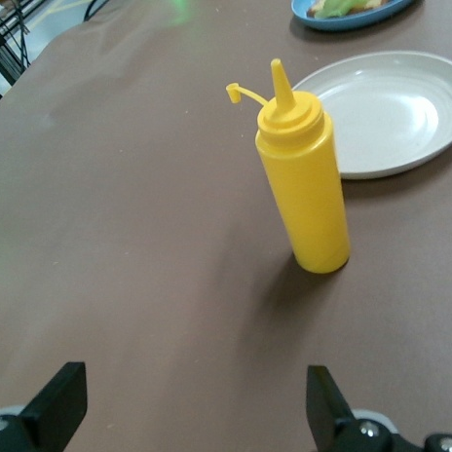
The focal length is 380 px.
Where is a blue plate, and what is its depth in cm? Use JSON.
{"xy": [353, 21], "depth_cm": 51.5}
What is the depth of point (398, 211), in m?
0.33
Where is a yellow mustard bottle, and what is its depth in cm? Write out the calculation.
Location: (294, 140)
Edges: (267, 180), (334, 152)
Size in the image = sqrt((334 - 267)^2 + (180 - 152)^2) = 73 px
Actual size: about 4.4 cm
Distance from the camera = focal length * actual size / size in the image = 380 * 4.4 / 73 = 22.9 cm
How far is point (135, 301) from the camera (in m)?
0.36
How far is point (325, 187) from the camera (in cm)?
24.1
